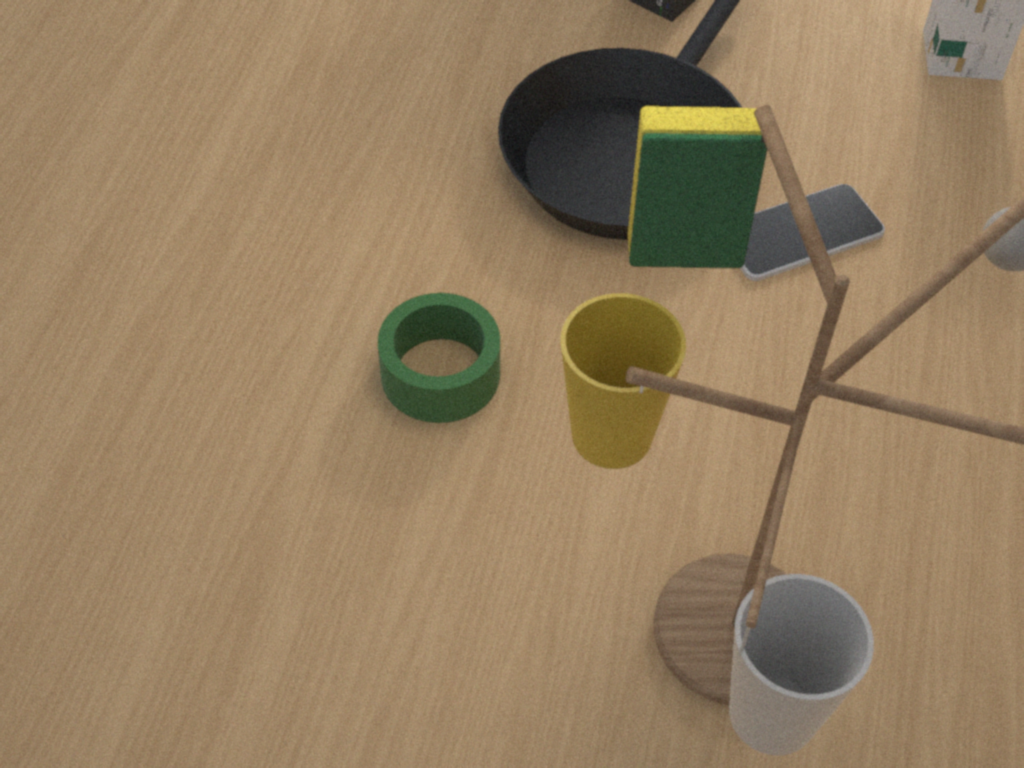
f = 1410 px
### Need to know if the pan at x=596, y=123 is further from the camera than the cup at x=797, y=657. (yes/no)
Yes

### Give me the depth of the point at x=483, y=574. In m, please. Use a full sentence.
The point at x=483, y=574 is at a depth of 1.10m.

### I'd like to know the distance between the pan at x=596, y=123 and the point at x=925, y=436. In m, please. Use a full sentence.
Measured point to point, the pan at x=596, y=123 and the point at x=925, y=436 are 0.45m apart.

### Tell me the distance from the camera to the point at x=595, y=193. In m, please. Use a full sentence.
The point at x=595, y=193 sits 1.34m from the camera.

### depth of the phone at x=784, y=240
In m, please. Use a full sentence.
Relative to the camera, the phone at x=784, y=240 sits at a depth of 1.30m.

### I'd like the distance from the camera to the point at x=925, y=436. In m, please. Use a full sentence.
Along the camera's viewing axis, the point at x=925, y=436 is 1.18m out.

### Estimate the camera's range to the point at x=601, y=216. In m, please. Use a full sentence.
In camera coordinates, the point at x=601, y=216 has a depth of 1.32m.

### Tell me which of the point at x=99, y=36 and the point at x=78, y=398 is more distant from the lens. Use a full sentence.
Of the point at x=99, y=36 and the point at x=78, y=398, the more distant from the viewpoint is the point at x=99, y=36.

